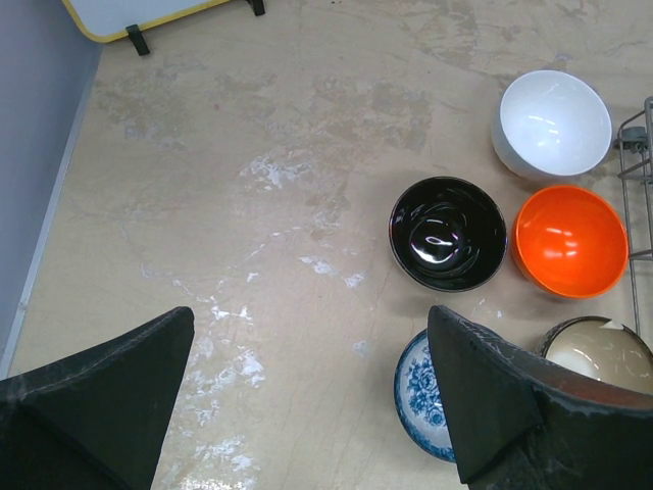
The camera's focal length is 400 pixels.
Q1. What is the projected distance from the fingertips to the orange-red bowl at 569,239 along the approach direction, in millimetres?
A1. 200

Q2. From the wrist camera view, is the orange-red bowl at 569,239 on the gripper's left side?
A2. no

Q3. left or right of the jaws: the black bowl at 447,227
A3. right

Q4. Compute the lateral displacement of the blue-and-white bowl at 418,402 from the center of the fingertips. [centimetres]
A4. 9.1 to the right

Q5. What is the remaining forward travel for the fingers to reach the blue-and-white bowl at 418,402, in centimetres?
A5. 6.3

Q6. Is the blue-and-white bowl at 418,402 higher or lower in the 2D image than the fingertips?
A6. lower

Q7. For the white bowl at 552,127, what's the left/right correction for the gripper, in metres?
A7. 0.254 to the right

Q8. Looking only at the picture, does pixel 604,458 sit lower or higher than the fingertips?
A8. lower

